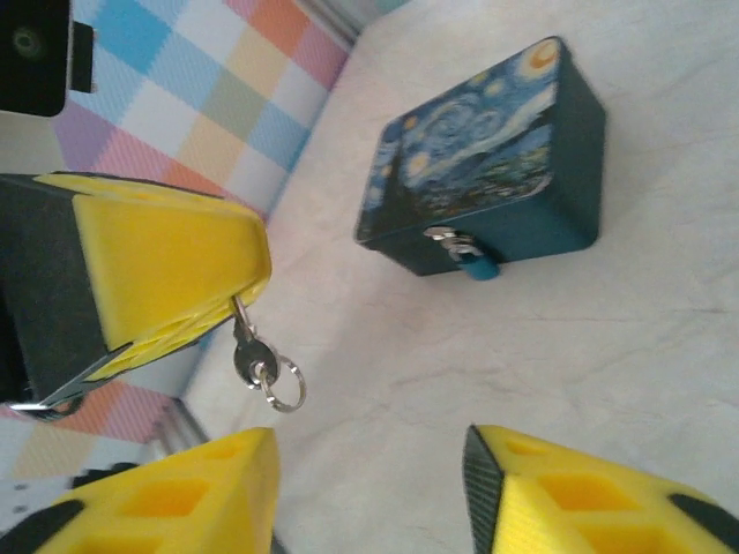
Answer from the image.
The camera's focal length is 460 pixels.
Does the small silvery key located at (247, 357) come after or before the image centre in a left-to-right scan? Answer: before
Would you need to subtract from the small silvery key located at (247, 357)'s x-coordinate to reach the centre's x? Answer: no
